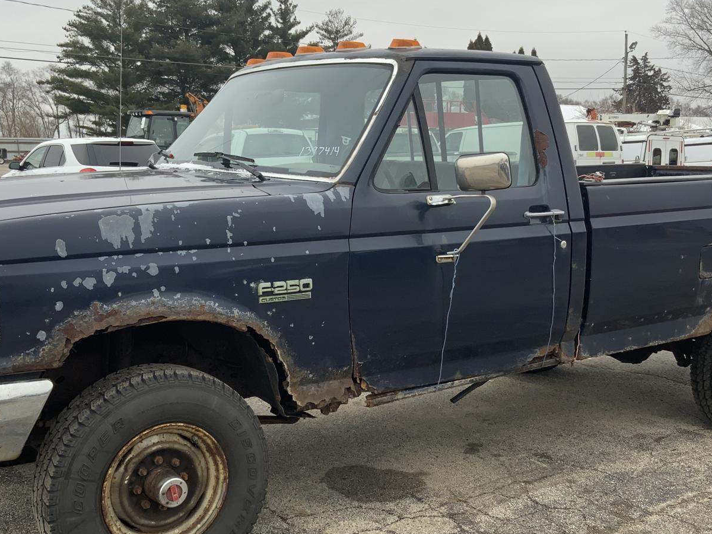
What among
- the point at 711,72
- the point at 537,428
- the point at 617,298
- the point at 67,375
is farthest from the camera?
the point at 711,72

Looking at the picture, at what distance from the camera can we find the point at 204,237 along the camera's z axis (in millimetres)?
3337

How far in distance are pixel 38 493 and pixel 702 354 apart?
3743 millimetres

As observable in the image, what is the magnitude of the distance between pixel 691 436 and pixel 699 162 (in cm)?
2404

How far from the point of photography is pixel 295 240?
3.52m

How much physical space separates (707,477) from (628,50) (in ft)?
226

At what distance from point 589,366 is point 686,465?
2174 millimetres

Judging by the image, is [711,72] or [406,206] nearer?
[406,206]

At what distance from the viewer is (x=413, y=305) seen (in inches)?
151

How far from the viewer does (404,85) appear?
3.89 m

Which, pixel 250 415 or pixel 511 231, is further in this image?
pixel 511 231

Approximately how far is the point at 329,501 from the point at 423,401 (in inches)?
72.6

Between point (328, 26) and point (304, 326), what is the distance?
2401 inches

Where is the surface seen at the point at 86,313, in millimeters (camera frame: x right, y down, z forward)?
(-924, 161, 3116)

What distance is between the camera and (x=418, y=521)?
4.02 m

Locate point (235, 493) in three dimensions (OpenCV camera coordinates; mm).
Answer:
(-460, 869, 3437)

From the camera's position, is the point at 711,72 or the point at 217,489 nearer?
the point at 217,489

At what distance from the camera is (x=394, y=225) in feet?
12.4

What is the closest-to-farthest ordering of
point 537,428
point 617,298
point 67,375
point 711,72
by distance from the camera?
1. point 67,375
2. point 617,298
3. point 537,428
4. point 711,72

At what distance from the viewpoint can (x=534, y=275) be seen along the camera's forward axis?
4181 mm

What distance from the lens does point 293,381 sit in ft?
11.9

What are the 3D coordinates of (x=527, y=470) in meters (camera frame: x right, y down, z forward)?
(0.90, 1.07, 4.69)

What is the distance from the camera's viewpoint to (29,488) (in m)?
4.32
